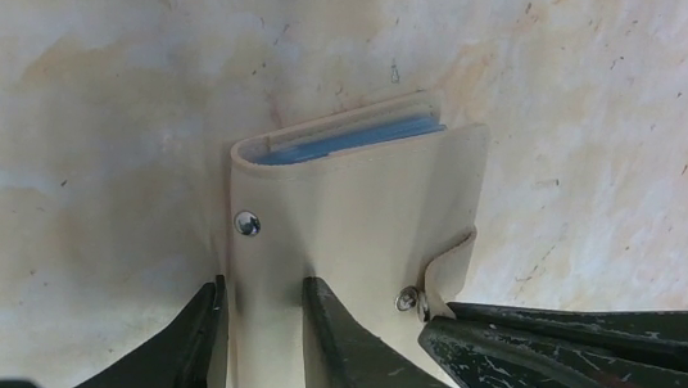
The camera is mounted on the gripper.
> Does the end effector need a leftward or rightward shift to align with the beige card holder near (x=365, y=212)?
Right
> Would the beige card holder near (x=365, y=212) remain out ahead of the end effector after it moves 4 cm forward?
No
